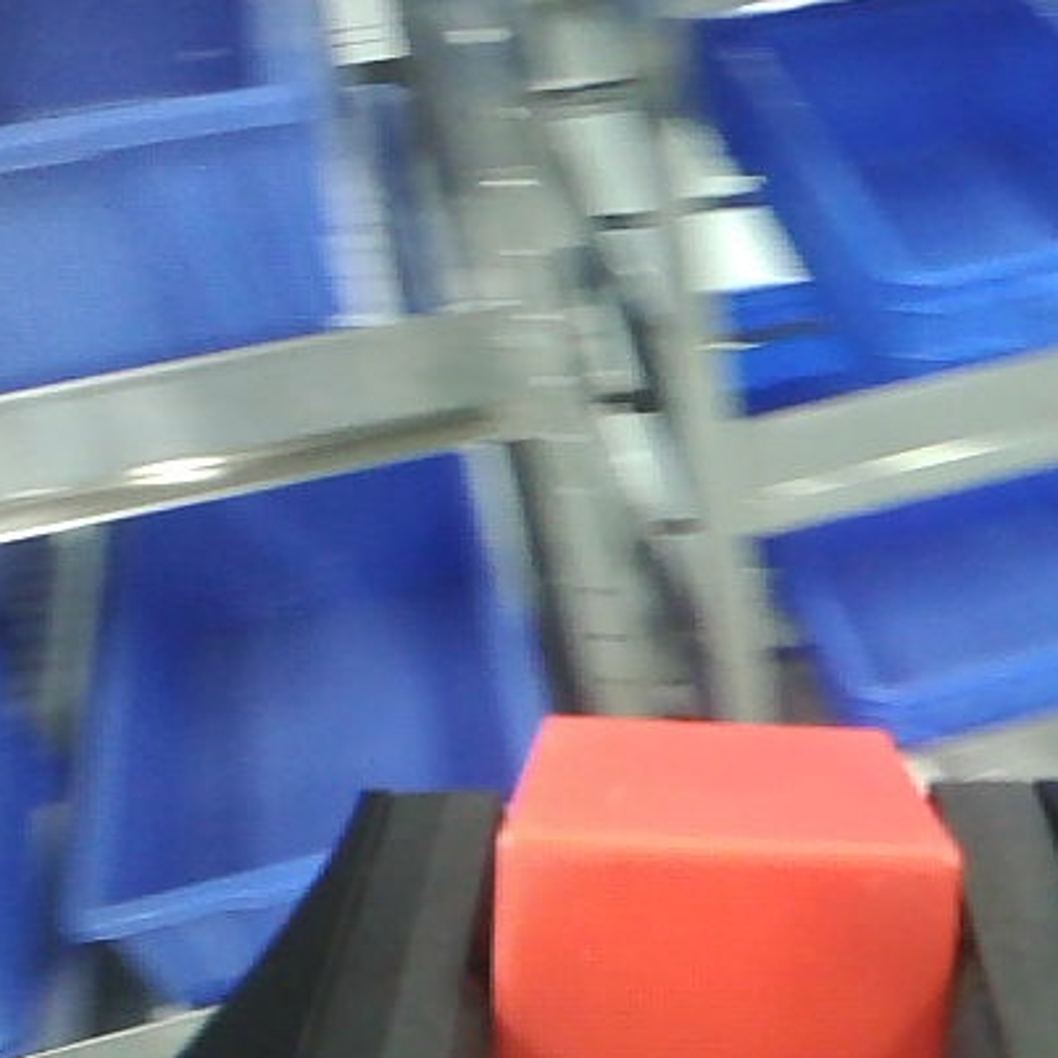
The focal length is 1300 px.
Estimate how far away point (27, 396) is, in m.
0.77
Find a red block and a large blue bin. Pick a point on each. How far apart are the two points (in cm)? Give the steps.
Red block: at (730, 896), depth ≈ 10.3 cm
Large blue bin: at (264, 704), depth ≈ 135.6 cm
Offset in the image plane ≈ 48.6 cm
Depth offset = 135.6 − 10.3 = 125.3 cm
Straight-line distance = √(offset in the image plane² + depth offset²) = √(48.6² + 125.3²) = 134.4 cm
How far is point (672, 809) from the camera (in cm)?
10.8
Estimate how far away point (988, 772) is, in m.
1.28
